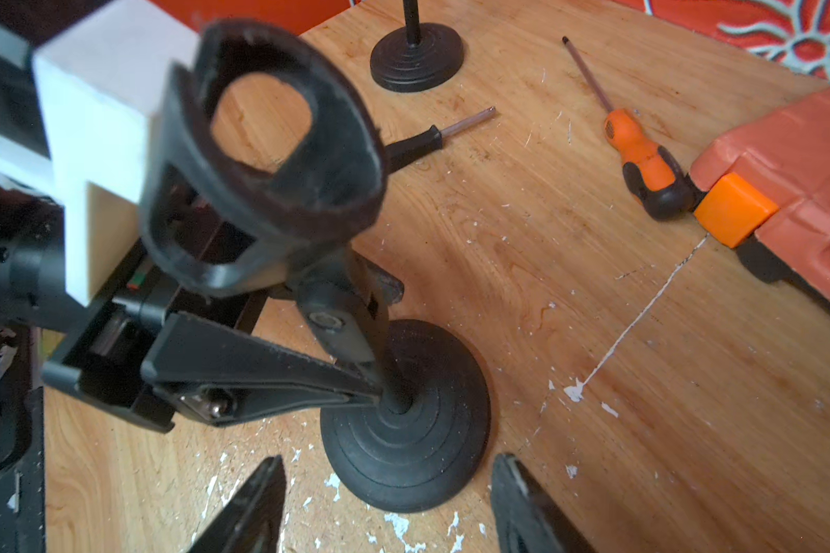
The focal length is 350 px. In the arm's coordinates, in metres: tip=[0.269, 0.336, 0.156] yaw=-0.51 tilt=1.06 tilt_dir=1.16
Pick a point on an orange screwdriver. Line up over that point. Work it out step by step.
Orange screwdriver: at (655, 178)
Spot straight below the gripper: (428, 501)
Gap right in the image ≈ 0.180 m
Gap up in the image ≈ 0.191 m
Image right, in the arm's axes = (cos(yaw), sin(yaw)) = (cos(-0.51), sin(-0.51)) = (0.873, -0.488)
Image up, in the arm's axes = (-sin(yaw), cos(yaw)) = (0.488, 0.873)
Move = gap right · image right + gap up · image up = 0.180 · (0.873, -0.488) + 0.191 · (0.488, 0.873) = (0.250, 0.079) m
Target = tip + move = (0.269, 0.336) + (0.250, 0.079) = (0.519, 0.415) m
Length of the move = √(0.250² + 0.079²) = 0.262 m
Lined up before moving (within 0.02 m)? 0.262 ≥ 0.02, so no
